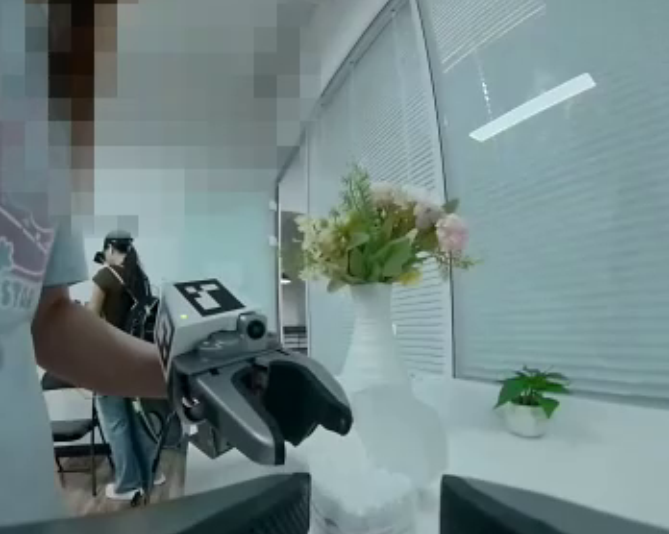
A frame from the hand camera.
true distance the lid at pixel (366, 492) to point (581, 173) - 63.0 cm
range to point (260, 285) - 252.5 cm
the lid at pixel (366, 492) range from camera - 9.9 cm
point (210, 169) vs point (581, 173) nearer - point (581, 173)
